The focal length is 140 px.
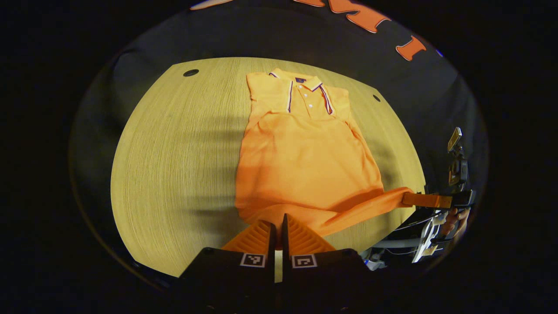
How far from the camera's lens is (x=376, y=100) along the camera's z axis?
548 millimetres

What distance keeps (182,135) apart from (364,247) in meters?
0.48

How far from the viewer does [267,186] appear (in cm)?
22.5

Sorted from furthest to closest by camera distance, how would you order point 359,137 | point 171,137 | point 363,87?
1. point 363,87
2. point 359,137
3. point 171,137

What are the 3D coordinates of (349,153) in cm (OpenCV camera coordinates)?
(16.9, -1.6, 30.3)

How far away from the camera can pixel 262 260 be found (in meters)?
0.06

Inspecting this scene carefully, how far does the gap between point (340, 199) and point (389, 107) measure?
0.77 metres

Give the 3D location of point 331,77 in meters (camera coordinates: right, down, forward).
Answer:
(0.237, -0.422, 0.501)

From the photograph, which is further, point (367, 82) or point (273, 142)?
point (367, 82)

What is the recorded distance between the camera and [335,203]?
240 mm

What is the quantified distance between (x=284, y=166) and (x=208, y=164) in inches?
5.31

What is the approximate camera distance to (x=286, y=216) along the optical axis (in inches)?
5.57

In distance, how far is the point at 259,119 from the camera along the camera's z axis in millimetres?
283

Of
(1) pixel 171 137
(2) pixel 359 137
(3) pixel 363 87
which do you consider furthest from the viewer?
(3) pixel 363 87

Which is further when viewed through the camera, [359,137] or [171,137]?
[359,137]

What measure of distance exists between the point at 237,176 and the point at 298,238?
0.16 metres

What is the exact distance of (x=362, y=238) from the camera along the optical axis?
0.22 metres

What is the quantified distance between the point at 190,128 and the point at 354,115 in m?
0.47

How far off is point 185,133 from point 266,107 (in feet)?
0.63

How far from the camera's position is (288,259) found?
0.07m

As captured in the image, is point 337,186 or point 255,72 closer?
point 337,186

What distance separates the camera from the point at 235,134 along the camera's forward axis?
0.26 metres

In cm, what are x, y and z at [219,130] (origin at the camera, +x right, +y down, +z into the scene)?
(-12.0, -6.7, 25.7)
